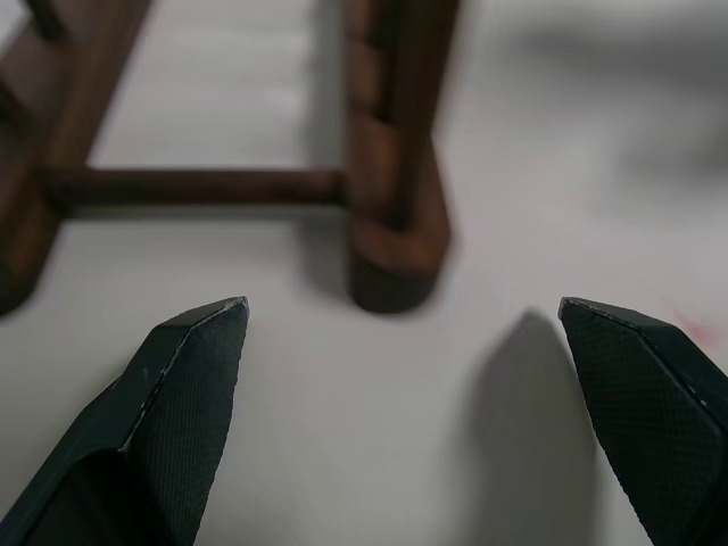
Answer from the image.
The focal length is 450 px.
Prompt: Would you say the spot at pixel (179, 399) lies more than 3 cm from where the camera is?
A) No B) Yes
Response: B

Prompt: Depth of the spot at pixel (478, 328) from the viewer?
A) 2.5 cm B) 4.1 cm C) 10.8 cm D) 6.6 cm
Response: C

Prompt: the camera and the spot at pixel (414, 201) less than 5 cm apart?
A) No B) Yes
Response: A

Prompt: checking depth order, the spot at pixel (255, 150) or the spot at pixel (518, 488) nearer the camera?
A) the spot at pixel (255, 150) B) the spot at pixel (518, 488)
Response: B

